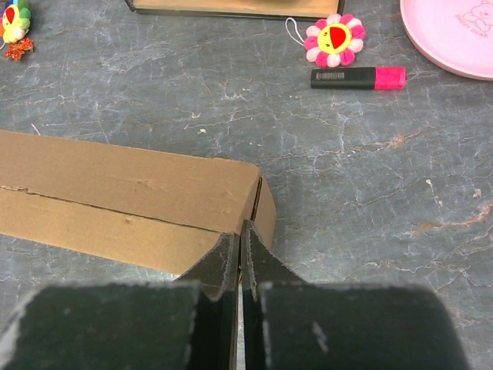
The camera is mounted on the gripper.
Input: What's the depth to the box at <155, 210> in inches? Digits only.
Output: 6.6
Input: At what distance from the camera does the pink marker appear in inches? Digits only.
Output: 13.6
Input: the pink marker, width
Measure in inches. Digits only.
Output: 1.0
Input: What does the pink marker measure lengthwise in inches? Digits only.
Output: 4.1
